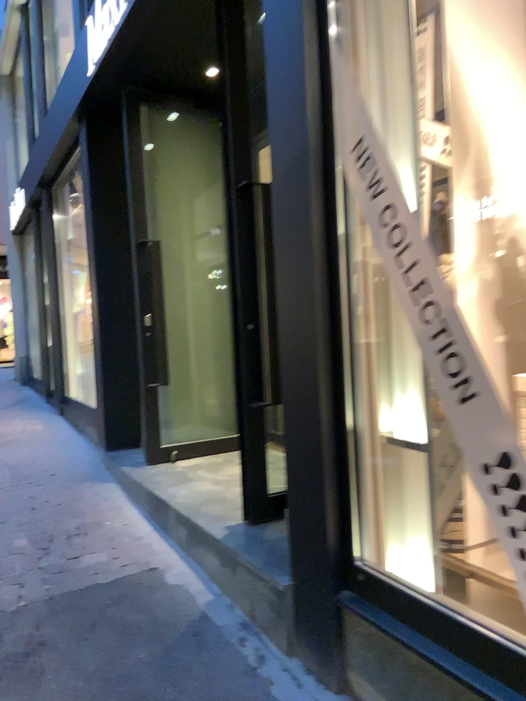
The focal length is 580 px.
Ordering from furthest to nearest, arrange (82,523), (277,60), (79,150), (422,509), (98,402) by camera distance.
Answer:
(79,150), (98,402), (82,523), (422,509), (277,60)

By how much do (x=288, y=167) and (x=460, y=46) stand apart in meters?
0.88

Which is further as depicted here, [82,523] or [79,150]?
[79,150]

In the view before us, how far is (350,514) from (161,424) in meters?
2.56

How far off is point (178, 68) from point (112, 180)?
114cm

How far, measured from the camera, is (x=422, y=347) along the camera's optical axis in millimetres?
1498

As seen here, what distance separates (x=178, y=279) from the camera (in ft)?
14.2

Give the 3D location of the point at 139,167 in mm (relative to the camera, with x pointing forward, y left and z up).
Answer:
(4035, 843, 1215)

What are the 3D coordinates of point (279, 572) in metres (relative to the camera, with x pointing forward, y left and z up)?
(2.07, -0.06, -0.81)

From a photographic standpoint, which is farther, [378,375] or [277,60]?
[277,60]

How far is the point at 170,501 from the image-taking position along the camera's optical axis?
3086 millimetres

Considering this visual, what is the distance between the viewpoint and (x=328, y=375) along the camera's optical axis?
6.16 feet

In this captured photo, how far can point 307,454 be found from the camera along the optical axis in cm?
188

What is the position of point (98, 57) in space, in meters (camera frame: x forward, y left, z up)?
(3.59, 1.00, 1.75)

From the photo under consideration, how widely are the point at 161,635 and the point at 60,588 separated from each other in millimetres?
644

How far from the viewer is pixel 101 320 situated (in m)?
4.64

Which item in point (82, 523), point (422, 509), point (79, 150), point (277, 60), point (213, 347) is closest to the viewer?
point (277, 60)

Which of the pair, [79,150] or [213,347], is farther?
[79,150]

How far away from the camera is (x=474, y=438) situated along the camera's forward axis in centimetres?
137

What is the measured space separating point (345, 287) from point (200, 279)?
266 centimetres

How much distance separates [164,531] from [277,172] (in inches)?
78.5

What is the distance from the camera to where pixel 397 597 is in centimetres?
162

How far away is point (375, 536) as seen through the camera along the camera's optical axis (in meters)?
1.90
